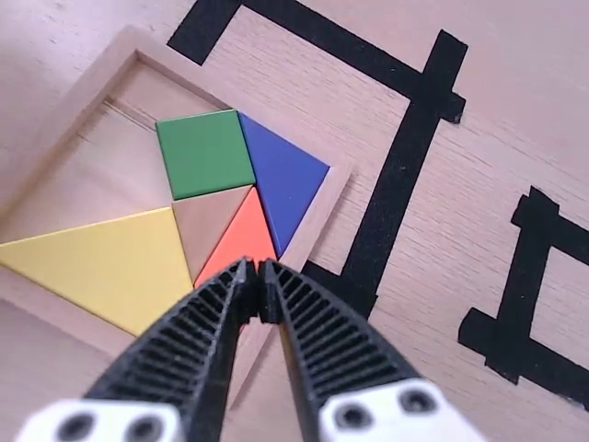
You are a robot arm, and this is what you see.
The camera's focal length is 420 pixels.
**Estimate depth: the point at (105, 166). Tell me briefly.**
I'd say 17.5 centimetres.

**Tell me how far into the scene the orange triangle located at (242, 242) sits, measured from the camera. Tell me briefly.**
Close to 17.3 centimetres.

**From the camera, how far is the large yellow triangle located at (101, 262)? Tell me briefly.**
That's 16.0 centimetres.

**Give the depth of the green square located at (205, 153) relative to the camera. Tell me briefly.**
It's about 18.0 centimetres away.

**closer to camera: the point at (104, 292) or the blue triangle located at (281, 175)? Tell me briefly.**
The point at (104, 292) is closest.

